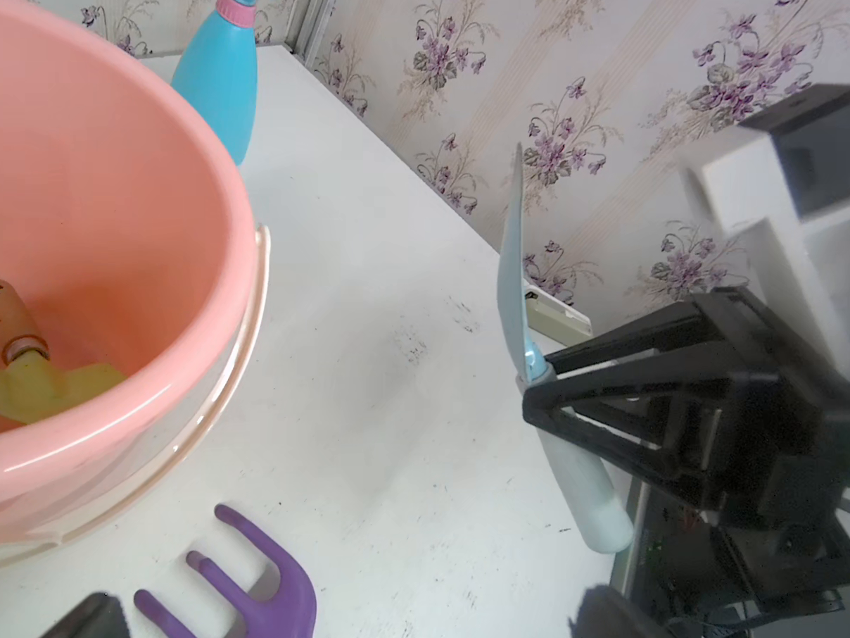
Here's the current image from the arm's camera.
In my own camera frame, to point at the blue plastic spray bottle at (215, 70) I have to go up.
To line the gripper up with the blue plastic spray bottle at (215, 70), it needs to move 12.0 centimetres to the left.
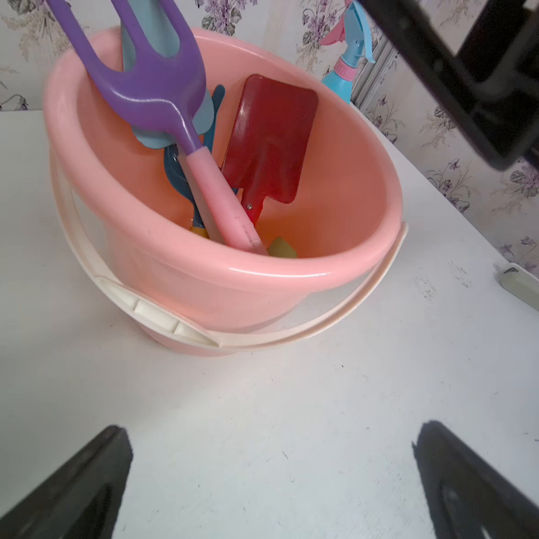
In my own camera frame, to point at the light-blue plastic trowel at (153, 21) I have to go up.
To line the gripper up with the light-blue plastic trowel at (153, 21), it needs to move 7.2 centimetres to the left.
